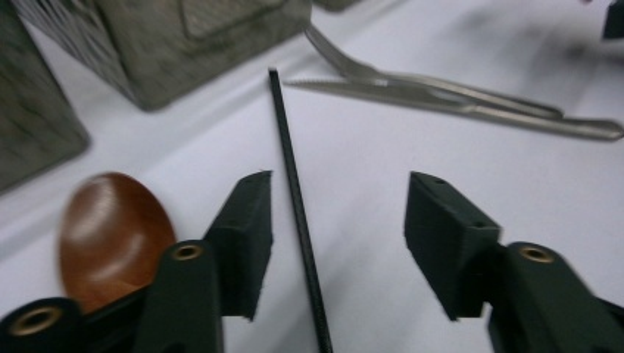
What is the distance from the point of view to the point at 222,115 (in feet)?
0.63

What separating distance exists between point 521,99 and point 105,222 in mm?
267

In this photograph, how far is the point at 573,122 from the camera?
214 millimetres

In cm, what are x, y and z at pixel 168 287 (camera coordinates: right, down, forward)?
(-2.6, 2.0, 5.7)

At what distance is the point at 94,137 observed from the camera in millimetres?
172

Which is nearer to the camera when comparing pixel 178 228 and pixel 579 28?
pixel 178 228

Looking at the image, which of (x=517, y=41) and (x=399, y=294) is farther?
(x=517, y=41)

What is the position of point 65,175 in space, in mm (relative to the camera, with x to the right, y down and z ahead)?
(-121, 0, 156)

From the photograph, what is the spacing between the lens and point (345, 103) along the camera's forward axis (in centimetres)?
21.1

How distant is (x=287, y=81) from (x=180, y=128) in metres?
0.08

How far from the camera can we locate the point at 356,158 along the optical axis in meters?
0.18

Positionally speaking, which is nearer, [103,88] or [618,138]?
[103,88]

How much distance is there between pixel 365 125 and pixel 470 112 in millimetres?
75

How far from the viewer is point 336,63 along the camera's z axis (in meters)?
0.23

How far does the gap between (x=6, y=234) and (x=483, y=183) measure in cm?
23.4

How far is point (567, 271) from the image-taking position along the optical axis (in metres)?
0.06

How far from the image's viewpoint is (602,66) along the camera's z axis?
274 millimetres

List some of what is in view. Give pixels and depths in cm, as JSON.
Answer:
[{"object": "black chopstick", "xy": [295, 191], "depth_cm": 16.2}]
